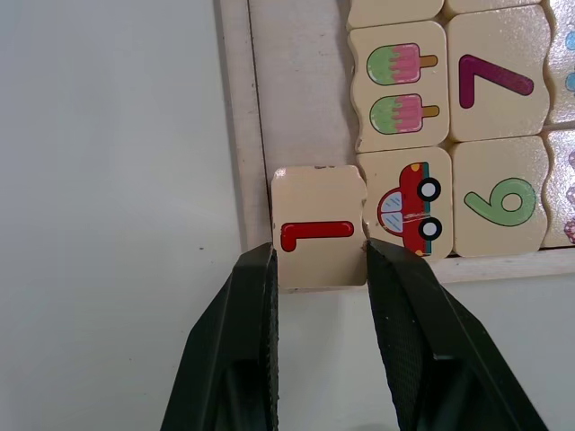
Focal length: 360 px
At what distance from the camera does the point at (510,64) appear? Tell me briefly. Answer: 101 mm, roughly.
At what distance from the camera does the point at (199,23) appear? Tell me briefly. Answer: 105 mm, roughly.
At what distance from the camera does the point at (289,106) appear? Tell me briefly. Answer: 106 mm, roughly.
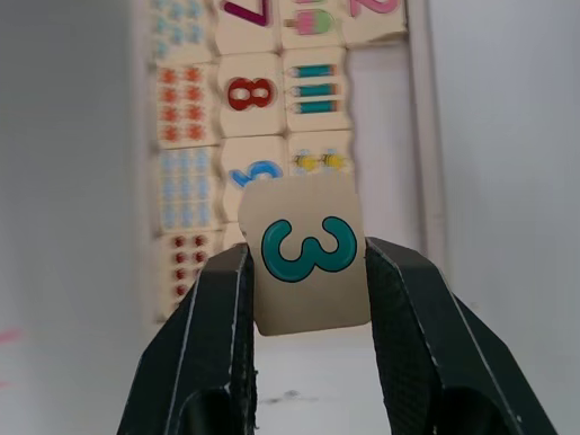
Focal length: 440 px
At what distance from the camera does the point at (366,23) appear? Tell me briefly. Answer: 189 mm, roughly.
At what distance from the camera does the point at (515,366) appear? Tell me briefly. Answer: 63 mm, roughly.
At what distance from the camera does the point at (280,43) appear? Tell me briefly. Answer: 189 mm, roughly.
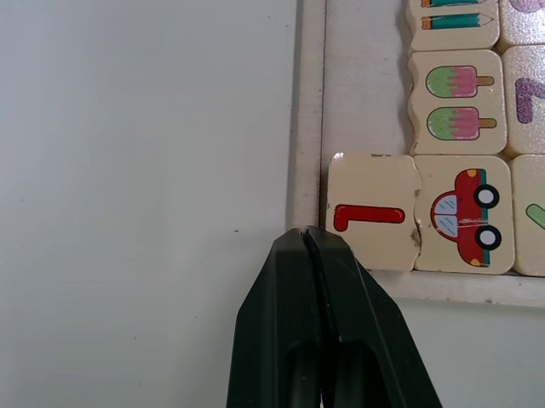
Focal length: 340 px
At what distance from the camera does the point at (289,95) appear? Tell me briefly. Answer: 116 mm, roughly.
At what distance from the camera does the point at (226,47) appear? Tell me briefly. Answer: 124 mm, roughly.
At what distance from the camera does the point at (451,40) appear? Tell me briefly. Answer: 108 mm, roughly.
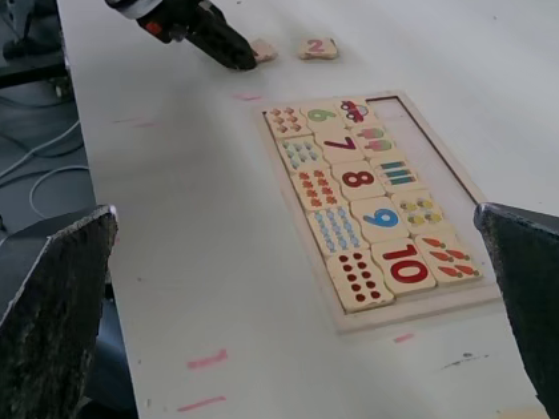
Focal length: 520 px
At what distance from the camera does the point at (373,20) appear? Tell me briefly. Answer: 523 mm, roughly.
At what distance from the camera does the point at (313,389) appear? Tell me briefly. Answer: 251 mm, roughly.
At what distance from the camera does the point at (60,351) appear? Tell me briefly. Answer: 73 mm, roughly.
